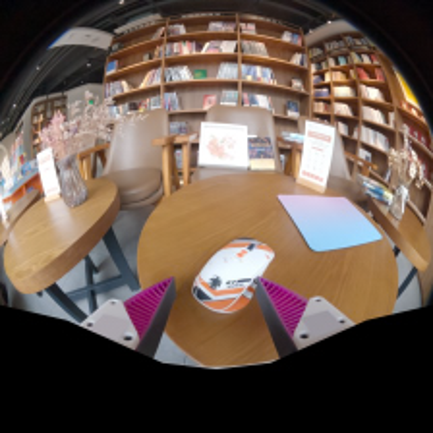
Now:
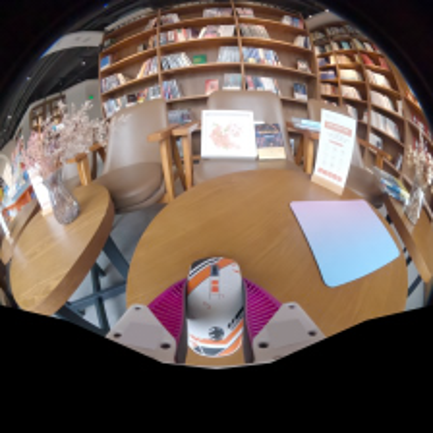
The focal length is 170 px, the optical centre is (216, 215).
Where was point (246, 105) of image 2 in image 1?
[241, 119]
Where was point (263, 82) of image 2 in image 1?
[258, 99]
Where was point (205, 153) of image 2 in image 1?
[202, 161]
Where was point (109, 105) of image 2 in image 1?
[111, 111]
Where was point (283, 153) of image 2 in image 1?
[273, 165]
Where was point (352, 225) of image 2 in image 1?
[333, 213]
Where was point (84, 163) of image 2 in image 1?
[86, 162]
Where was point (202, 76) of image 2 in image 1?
[201, 91]
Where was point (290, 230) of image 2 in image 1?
[278, 213]
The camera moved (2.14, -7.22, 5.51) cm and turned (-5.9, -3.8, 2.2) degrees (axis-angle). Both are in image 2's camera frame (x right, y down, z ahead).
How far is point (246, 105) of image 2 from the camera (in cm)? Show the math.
In image 1: (241, 119)
Lens distortion: too large to triangulate
Depth ≈ 81.6 cm
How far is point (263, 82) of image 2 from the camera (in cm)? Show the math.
In image 1: (258, 99)
Lens distortion: too large to triangulate
Depth ≈ 127.0 cm
